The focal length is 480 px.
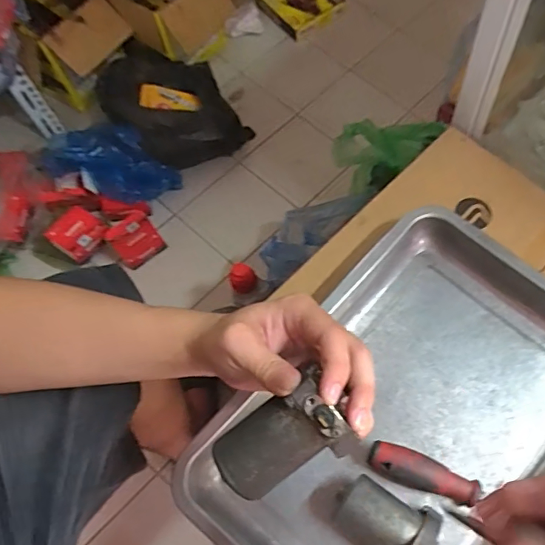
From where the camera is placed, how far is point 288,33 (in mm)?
1357

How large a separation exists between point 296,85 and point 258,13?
0.803 ft

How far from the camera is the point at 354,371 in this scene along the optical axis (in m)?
0.30

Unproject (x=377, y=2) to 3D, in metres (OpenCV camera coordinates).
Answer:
(0.304, -0.726, 1.387)

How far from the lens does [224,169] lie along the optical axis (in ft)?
3.99

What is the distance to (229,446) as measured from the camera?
30.8cm

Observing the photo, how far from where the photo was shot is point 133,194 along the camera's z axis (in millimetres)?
1112

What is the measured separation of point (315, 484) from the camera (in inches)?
17.14

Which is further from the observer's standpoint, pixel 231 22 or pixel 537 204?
pixel 231 22

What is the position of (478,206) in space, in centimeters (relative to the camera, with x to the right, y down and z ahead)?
(24.6, -7.6, 54.6)

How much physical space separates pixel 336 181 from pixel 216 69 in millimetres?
430

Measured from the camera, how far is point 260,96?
1.28m

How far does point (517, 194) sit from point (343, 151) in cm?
46.7

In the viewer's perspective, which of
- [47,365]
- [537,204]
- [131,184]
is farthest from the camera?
[131,184]

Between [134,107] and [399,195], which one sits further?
[134,107]

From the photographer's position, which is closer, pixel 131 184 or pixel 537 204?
pixel 537 204

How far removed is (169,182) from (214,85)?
280 mm

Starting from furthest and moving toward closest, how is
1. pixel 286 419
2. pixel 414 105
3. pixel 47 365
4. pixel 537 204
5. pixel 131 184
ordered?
pixel 414 105
pixel 131 184
pixel 537 204
pixel 47 365
pixel 286 419

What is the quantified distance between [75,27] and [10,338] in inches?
37.48

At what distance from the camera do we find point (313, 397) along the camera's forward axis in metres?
0.28

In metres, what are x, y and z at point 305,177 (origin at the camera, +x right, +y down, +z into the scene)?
(0.091, -0.218, 1.183)

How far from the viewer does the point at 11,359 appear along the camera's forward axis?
400 mm

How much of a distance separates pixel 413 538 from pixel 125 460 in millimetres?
354
